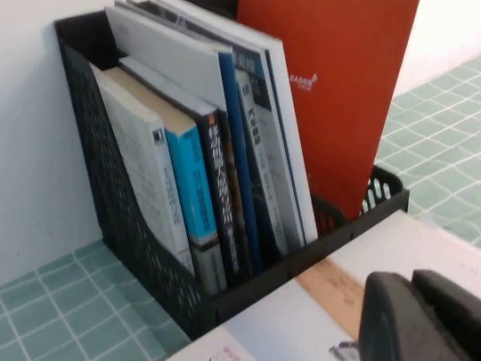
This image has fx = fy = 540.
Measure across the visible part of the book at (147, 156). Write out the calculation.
True span ≈ 16.4 cm
Endpoints: (125, 90), (184, 265)
Apparent span = √((184 - 125)² + (265 - 90)²) = 185 px
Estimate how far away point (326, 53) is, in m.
0.565
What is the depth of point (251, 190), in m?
0.457
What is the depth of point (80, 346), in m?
0.541
